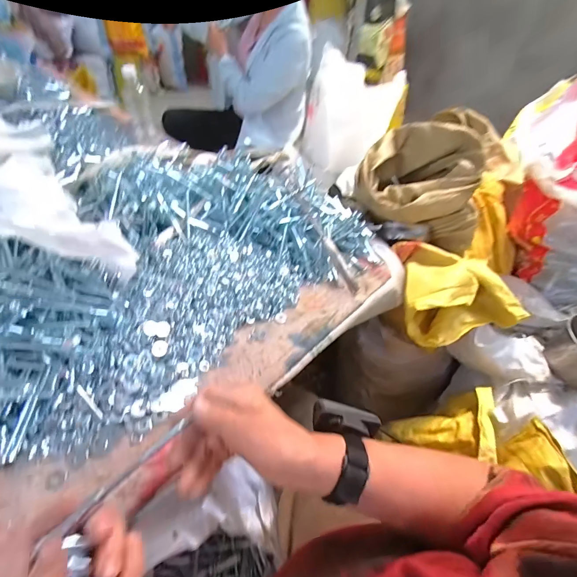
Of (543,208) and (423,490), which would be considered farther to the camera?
(543,208)

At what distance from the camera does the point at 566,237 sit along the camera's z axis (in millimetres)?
699

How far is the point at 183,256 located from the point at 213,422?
12.87 inches

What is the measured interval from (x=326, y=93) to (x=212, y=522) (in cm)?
134.7

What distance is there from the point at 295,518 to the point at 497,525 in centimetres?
31.5

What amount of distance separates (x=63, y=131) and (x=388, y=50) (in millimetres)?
2134

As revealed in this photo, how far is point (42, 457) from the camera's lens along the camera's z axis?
36.5cm

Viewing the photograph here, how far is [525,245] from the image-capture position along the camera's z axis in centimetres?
79.0

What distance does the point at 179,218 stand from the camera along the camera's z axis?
1.985 feet

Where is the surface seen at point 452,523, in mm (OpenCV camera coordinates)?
(149, 214, 294)

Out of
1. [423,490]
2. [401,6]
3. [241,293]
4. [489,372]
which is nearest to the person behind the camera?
[423,490]

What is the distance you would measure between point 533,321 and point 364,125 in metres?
0.869

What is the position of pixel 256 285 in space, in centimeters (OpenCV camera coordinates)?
(-5.5, -0.6, 54.8)

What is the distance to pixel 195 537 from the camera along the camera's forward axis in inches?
19.33

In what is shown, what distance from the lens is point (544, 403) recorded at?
629mm

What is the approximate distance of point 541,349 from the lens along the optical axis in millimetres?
658

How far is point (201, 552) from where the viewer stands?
63.1 centimetres

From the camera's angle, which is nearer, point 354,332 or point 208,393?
point 208,393

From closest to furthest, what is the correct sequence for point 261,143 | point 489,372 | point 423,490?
point 423,490 → point 489,372 → point 261,143

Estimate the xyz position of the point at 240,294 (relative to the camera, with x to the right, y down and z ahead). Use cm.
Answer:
(-7.8, 1.0, 52.8)

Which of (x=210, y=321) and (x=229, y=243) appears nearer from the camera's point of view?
(x=210, y=321)

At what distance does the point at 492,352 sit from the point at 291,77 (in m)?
1.080

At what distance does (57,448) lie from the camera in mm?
372
